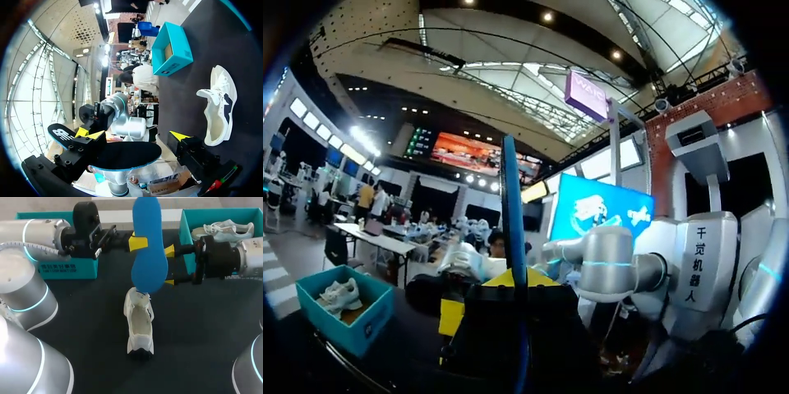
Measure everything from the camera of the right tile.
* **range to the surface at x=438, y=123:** 5.69 m
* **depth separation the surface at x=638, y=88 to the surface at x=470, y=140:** 3.46 m
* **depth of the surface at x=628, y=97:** 2.98 m
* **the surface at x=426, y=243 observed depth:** 3.11 m
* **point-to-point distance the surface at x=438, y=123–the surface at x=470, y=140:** 1.48 m
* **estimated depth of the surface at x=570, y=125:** 5.36 m
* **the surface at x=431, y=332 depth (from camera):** 0.49 m
